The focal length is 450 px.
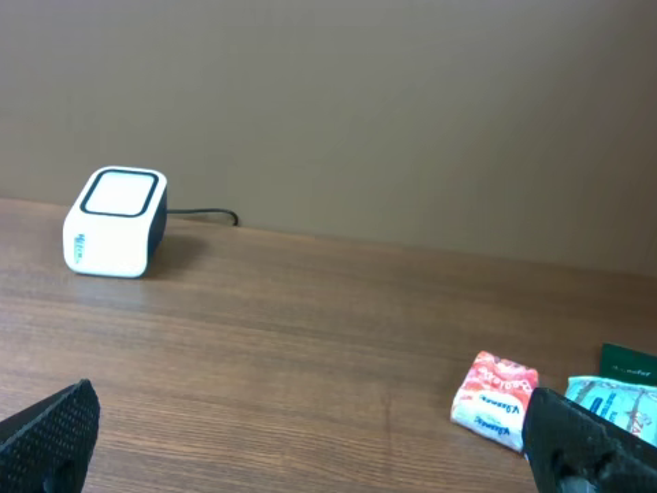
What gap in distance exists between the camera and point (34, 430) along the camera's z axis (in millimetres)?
73

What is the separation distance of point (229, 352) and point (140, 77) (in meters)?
0.381

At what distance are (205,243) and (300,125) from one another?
19.7cm

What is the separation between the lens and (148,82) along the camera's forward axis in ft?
1.827

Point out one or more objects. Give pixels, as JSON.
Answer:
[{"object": "cable", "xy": [207, 211]}]

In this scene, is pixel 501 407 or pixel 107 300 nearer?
pixel 501 407

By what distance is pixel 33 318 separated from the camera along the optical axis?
0.399 meters

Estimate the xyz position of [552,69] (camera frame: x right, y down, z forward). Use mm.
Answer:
(271, -215, 546)

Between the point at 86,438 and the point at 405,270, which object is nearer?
the point at 86,438

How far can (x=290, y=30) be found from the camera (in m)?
0.528

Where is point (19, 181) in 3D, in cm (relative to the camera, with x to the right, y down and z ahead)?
(-44.5, -9.4, 61.7)

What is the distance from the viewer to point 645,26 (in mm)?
526

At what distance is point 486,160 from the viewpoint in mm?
595

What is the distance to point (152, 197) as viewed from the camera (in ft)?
1.639

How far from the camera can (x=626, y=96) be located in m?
0.559

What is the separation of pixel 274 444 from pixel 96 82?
1.645 ft

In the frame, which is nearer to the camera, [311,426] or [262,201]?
[311,426]

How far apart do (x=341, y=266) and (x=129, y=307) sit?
25.6 centimetres
